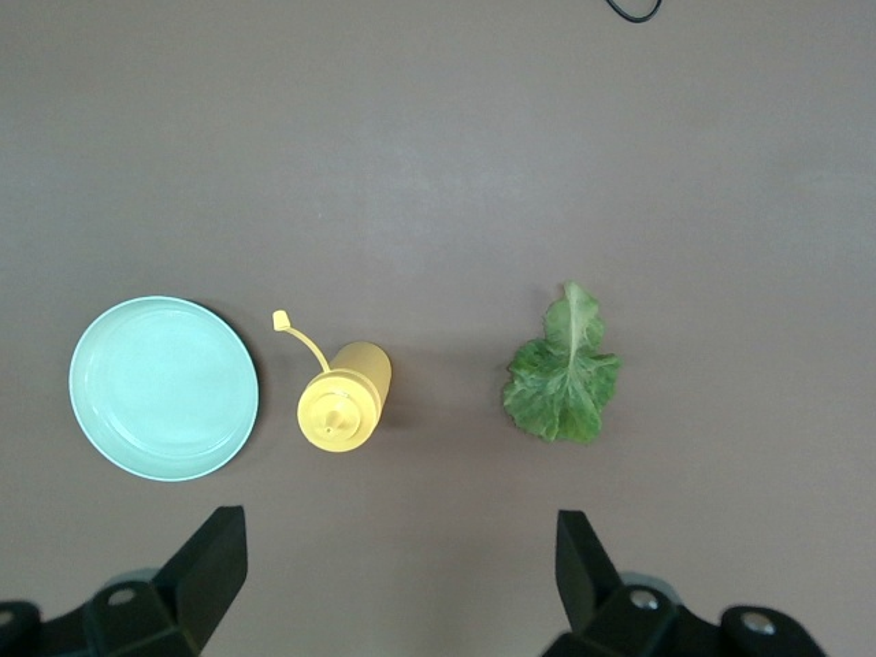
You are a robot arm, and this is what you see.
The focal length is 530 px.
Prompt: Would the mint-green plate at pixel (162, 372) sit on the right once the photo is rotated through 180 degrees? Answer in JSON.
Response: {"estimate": "yes"}

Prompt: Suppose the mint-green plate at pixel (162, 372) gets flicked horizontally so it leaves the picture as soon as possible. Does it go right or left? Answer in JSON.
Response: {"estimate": "left"}

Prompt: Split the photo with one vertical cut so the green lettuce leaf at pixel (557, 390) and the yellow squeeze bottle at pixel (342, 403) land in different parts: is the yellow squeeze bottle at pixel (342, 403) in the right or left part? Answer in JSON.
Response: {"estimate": "left"}

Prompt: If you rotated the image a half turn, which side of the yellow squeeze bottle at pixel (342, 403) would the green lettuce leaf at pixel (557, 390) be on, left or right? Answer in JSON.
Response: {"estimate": "left"}

